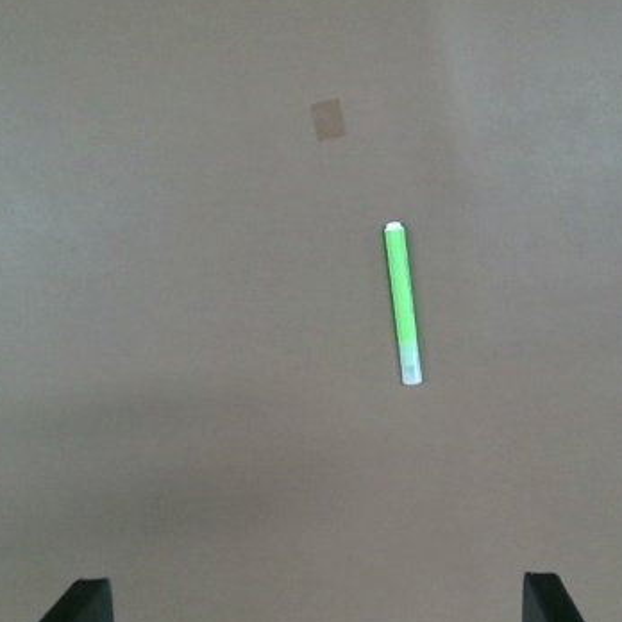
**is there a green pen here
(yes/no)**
yes

